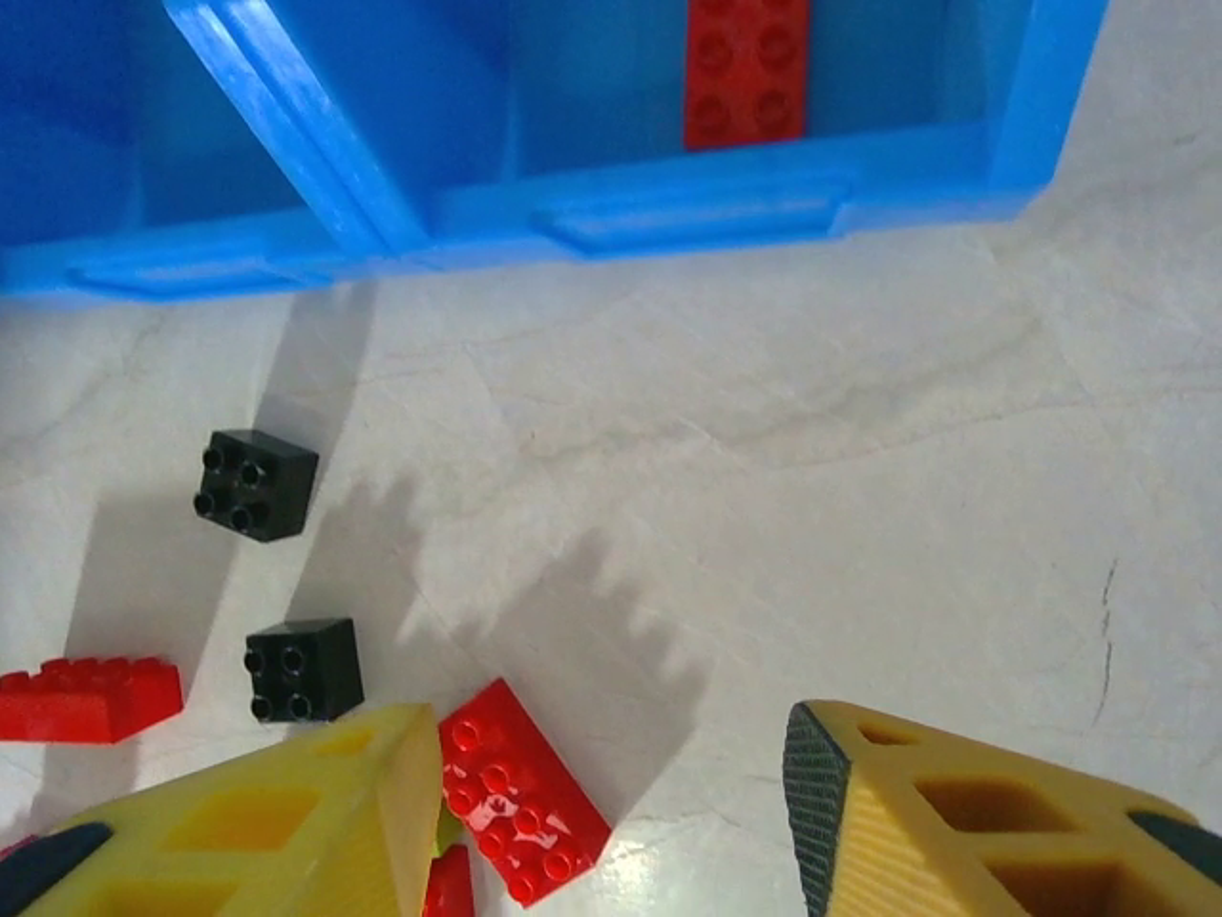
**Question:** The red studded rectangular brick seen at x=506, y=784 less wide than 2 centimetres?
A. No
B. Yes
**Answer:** A. No

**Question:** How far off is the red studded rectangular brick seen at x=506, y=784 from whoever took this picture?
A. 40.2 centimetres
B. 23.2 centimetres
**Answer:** B. 23.2 centimetres

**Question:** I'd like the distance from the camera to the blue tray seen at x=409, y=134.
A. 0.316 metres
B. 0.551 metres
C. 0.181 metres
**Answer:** C. 0.181 metres

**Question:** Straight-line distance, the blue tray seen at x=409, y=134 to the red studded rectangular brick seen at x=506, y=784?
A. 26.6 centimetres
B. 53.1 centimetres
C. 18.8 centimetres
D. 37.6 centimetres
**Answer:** C. 18.8 centimetres

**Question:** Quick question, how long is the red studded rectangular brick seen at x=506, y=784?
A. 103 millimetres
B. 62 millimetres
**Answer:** B. 62 millimetres

